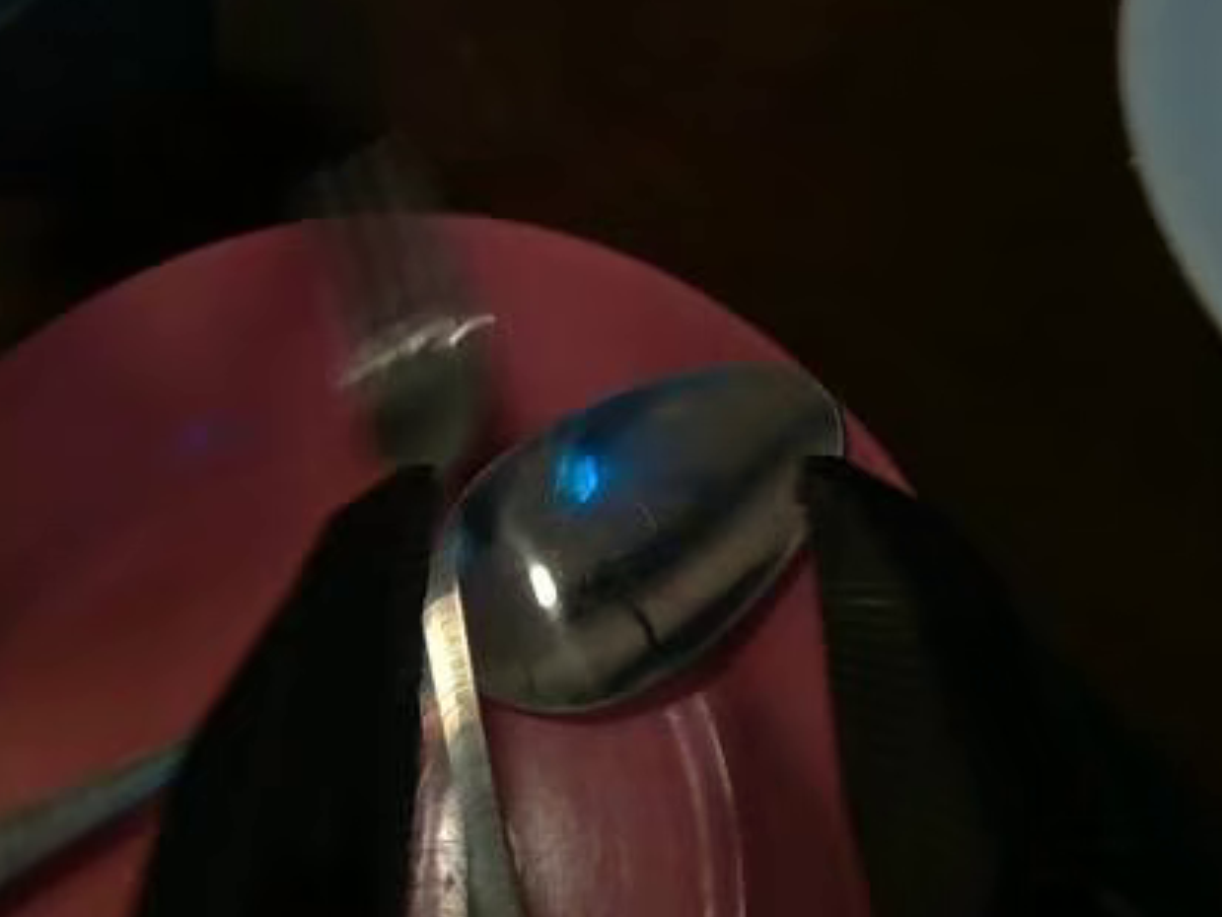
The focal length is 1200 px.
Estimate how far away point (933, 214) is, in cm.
19.5
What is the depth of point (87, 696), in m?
0.206
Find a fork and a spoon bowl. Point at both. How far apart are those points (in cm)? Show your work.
Fork: pixel (468, 761), depth ≈ 16.0 cm
Spoon bowl: pixel (643, 528), depth ≈ 16.2 cm
Offset across the image ≈ 3.9 cm
Depth offset = 16.2 − 16.0 = 0.2 cm
Distance = √(offset across the image² + depth offset²) = √(3.9² + 0.2²) = 3.9 cm
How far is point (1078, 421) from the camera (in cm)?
16.7
